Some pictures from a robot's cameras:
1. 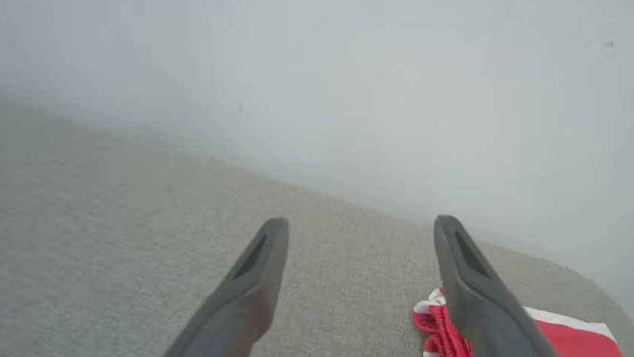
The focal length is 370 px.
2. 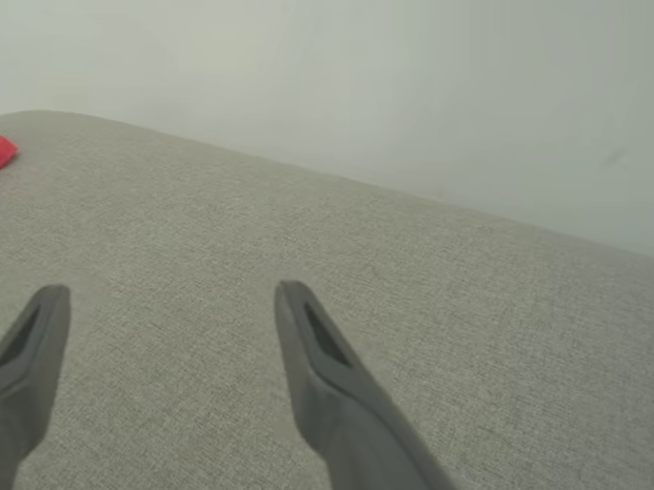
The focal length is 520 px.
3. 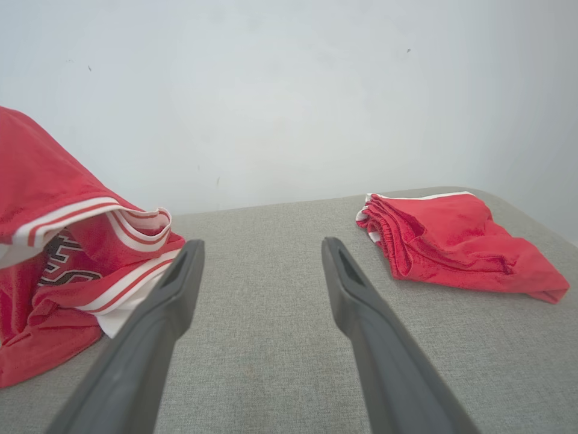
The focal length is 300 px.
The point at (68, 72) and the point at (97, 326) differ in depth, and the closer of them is the point at (97, 326).
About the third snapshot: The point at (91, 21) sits 50.2 centimeters from the camera.
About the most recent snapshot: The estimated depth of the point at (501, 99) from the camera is 57.3 centimeters.
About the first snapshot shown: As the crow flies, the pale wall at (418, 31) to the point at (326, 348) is 34.2 centimeters.
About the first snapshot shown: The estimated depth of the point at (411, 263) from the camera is 30.2 centimeters.
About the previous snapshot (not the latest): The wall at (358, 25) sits 52.0 centimeters from the camera.
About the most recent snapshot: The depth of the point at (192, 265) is 9.4 centimeters.
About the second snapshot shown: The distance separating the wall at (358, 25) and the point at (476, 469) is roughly 43.0 centimeters.
